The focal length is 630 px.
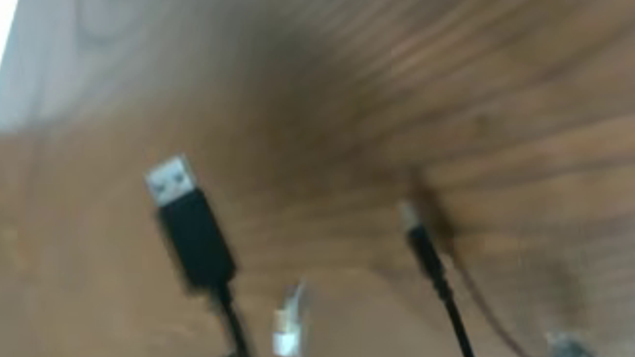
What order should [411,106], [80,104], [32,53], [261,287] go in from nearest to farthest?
[411,106] → [261,287] → [80,104] → [32,53]

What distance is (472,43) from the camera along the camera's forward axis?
8.72 inches

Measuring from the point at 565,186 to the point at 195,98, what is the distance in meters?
0.25

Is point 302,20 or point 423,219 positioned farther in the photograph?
point 302,20

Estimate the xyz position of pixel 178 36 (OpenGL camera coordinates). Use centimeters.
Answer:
(-8.2, 8.6, -39.2)

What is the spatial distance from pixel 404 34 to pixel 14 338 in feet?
2.69

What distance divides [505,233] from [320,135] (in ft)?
0.36

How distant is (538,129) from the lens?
8.23 inches

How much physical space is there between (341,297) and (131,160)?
0.25 m

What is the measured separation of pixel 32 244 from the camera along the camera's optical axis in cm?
85.3

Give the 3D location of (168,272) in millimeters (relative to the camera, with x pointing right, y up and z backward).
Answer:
(-115, -73, -510)

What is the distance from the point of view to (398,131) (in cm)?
26.4

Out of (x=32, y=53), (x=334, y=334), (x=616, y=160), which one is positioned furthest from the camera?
(x=32, y=53)

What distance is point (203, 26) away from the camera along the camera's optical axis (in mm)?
365

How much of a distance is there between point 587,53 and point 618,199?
0.05m

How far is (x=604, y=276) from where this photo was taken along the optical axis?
20.3cm

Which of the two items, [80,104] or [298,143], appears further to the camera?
[80,104]

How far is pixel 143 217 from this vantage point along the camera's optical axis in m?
0.52

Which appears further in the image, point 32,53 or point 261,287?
point 32,53

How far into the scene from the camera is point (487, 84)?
0.724 feet

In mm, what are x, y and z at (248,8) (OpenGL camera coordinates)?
(-34, 86, -326)

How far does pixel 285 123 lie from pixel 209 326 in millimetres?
212

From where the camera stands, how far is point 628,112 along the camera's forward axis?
7.17 inches
